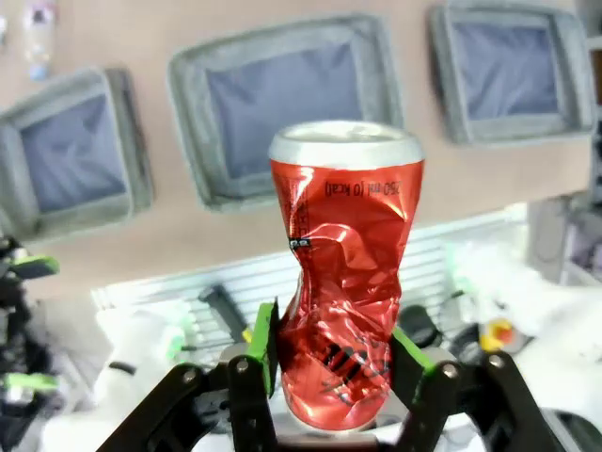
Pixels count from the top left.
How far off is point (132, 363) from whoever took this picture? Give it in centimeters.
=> 58.6
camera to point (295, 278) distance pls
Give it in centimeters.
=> 73.1
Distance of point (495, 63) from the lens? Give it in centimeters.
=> 44.9
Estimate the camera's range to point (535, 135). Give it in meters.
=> 0.466
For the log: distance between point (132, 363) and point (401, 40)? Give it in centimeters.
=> 73.1
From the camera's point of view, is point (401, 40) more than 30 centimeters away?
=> yes
